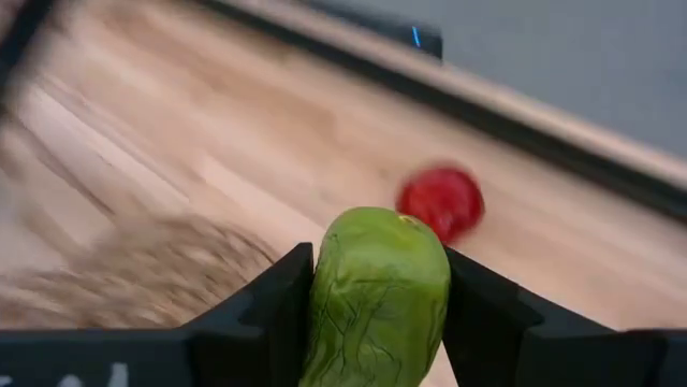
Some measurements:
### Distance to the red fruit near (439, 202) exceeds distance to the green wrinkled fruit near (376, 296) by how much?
6.6 inches.

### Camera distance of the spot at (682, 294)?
9.2 inches.

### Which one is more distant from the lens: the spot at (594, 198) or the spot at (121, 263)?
The spot at (121, 263).

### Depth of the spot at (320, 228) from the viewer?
12.7 inches.

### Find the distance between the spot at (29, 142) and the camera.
18.5 inches.

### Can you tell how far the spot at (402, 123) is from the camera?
12.6 inches.

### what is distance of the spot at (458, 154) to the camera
11.7 inches.

